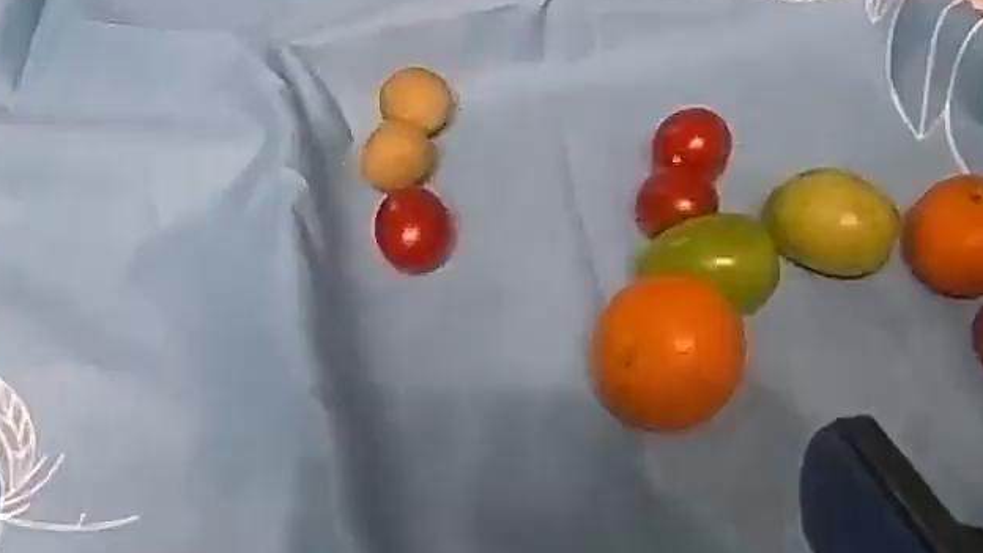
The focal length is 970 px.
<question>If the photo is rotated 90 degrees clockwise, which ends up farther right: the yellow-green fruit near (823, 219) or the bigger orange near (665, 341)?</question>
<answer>the yellow-green fruit</answer>
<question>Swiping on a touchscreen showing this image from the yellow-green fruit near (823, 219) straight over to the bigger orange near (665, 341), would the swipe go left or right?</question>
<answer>left</answer>
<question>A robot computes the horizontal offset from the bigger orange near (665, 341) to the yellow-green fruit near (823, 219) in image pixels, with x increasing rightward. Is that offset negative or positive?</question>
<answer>positive</answer>
